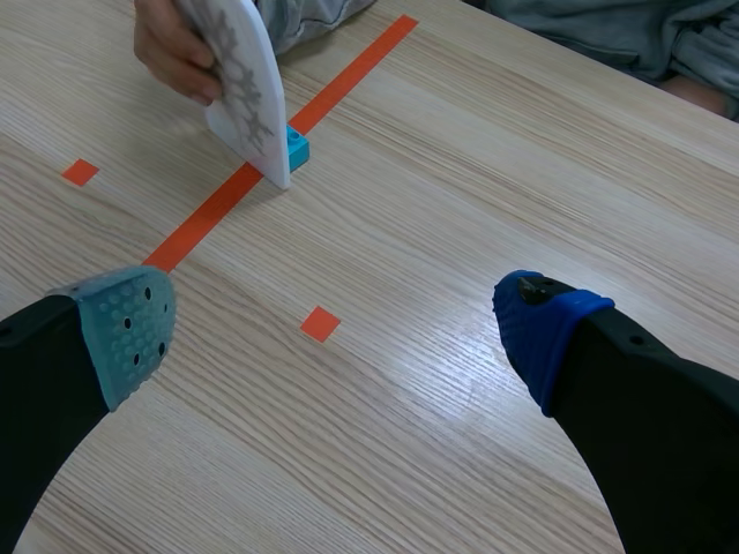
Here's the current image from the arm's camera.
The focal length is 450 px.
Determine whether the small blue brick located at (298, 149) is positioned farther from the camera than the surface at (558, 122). nope
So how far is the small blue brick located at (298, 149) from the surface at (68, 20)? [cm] 27.4
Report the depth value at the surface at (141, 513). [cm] 24.1
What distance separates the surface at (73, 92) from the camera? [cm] 37.4
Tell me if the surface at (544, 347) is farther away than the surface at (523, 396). nope
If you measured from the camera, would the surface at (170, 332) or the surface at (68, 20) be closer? surface at (170, 332)
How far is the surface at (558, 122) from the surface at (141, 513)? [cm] 43.7
